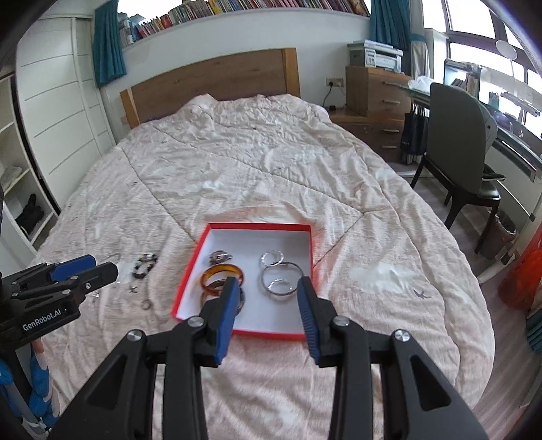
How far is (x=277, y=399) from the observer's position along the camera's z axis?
0.20 metres

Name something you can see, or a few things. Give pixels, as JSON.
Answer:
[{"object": "amber bangle", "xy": [222, 274]}]

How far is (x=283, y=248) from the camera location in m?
0.39

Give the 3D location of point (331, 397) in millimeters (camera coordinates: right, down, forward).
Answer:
(81, 216, 189)

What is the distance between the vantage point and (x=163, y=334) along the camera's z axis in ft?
0.24

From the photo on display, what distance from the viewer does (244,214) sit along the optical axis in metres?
0.46

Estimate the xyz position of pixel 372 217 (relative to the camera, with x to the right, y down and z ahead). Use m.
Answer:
(0.218, -0.021, 0.397)

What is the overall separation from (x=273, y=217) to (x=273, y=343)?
0.859 feet

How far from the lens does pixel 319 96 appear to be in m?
1.55

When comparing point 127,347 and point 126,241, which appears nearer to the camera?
point 127,347

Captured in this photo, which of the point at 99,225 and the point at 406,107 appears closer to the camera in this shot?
the point at 99,225

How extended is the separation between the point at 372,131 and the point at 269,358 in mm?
1735

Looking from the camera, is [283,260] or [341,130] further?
[341,130]

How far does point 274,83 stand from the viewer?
1401 mm

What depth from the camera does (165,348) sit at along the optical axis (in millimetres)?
65

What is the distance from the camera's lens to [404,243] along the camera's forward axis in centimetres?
34.0

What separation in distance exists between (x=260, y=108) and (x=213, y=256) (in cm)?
106.4

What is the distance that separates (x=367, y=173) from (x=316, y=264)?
1.092 feet
